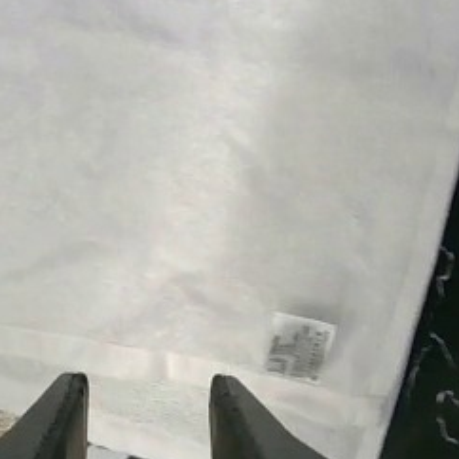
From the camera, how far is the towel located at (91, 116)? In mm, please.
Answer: 335
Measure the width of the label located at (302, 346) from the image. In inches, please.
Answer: 1.0
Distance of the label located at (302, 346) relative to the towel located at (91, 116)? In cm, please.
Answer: 13.8
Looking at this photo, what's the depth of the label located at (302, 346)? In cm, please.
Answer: 32.1
